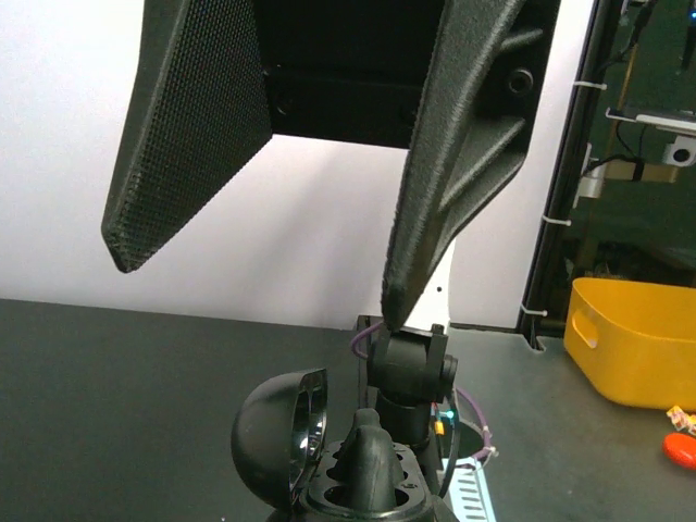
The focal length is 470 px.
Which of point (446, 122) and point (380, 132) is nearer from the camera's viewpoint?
point (446, 122)

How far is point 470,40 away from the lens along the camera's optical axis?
8.6 centimetres

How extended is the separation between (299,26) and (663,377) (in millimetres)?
669

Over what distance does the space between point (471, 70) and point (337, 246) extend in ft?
2.289

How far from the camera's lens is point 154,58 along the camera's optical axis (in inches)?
3.94

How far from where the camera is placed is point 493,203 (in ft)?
2.496

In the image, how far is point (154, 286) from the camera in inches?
31.80

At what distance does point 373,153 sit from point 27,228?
57.3 cm

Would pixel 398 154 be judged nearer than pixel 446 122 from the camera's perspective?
No

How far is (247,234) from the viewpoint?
77.8 cm

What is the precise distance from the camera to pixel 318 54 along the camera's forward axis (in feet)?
0.455

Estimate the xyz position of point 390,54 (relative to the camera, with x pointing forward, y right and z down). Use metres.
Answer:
(0.136, 0.012, -0.059)

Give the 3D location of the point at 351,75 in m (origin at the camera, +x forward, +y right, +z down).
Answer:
(0.141, 0.001, -0.055)

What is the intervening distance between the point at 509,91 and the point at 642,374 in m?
0.621

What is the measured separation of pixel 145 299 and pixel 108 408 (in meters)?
0.300

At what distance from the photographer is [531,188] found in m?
0.751

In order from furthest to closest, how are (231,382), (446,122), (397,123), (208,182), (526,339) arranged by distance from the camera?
(526,339)
(231,382)
(397,123)
(208,182)
(446,122)

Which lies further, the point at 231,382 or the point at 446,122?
the point at 231,382

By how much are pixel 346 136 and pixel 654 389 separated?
0.646 meters

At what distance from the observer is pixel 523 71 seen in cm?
11.9

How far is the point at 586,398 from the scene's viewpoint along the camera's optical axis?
25.39 inches

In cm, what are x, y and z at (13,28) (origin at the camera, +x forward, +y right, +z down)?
(68.7, -47.6, -33.1)

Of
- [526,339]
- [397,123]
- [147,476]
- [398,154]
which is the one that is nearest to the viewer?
[397,123]
